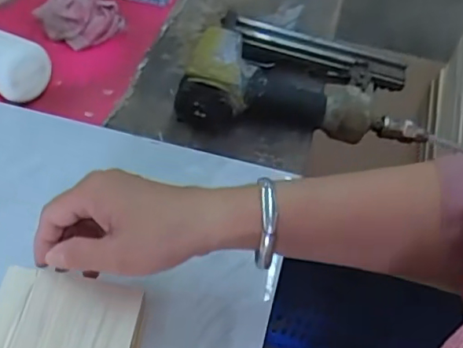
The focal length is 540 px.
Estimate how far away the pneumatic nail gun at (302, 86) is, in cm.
57.2
